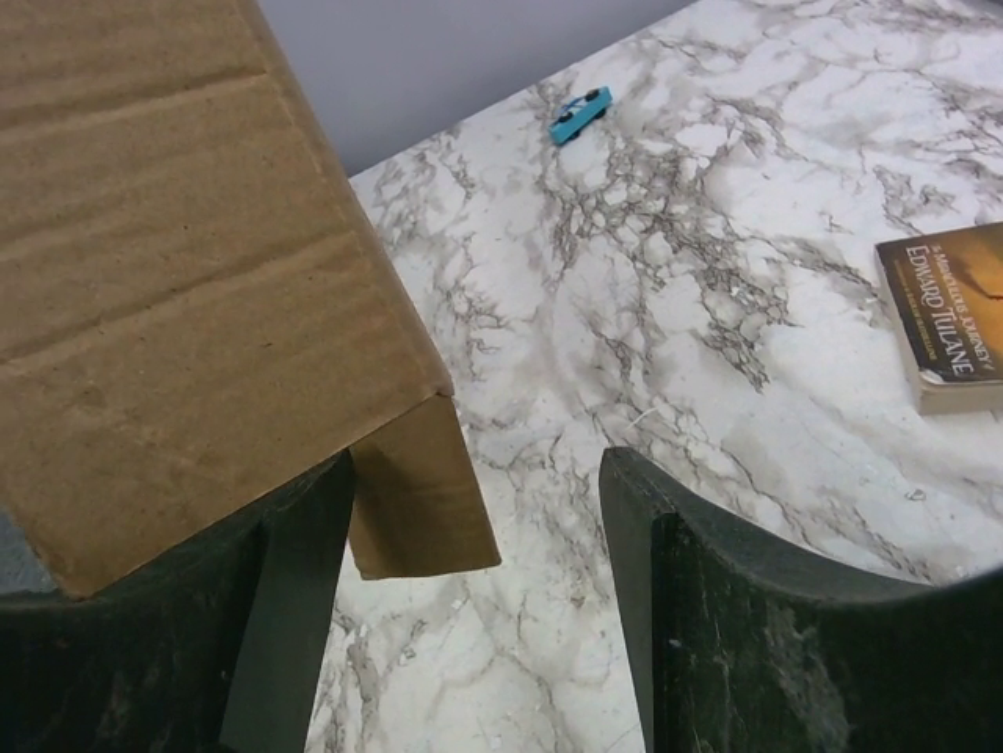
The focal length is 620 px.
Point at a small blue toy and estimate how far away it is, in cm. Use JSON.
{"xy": [586, 109], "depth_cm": 64.7}
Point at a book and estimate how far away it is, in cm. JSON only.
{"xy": [942, 281], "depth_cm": 36.6}
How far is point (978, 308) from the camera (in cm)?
34.6
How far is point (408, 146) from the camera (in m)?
0.836
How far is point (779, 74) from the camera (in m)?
0.581
